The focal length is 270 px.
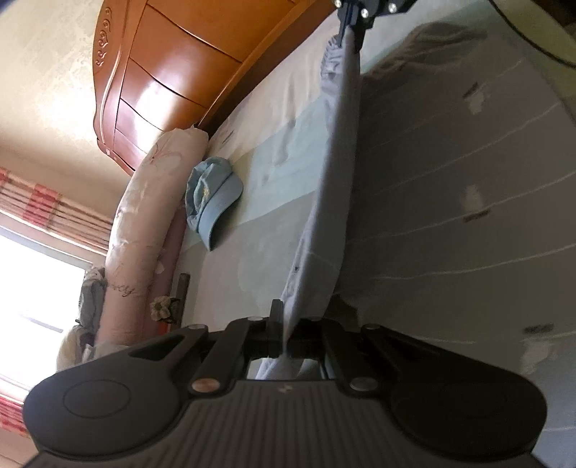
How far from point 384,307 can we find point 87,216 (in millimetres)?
2390

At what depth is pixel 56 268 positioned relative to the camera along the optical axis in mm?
1728

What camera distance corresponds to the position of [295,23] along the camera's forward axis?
48.4cm

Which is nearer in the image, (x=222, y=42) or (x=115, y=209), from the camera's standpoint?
(x=222, y=42)

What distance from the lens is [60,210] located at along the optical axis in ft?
5.407

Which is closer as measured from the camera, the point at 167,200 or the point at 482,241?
the point at 482,241

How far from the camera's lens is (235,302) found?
37.1cm

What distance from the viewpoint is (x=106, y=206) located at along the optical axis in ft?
6.409

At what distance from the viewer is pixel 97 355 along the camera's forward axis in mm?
496

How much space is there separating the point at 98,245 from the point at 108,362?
2.299m

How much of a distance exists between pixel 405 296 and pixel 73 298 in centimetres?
257.2

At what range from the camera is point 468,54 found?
6.04 inches

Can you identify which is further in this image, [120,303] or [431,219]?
[120,303]

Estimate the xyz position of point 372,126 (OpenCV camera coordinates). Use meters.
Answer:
(0.087, -0.117, 0.242)

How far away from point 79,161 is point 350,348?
2315 mm

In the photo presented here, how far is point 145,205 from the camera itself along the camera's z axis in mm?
711

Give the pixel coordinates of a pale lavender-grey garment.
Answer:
(334, 162)

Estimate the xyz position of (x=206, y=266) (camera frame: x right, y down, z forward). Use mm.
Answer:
(-157, 46, 517)
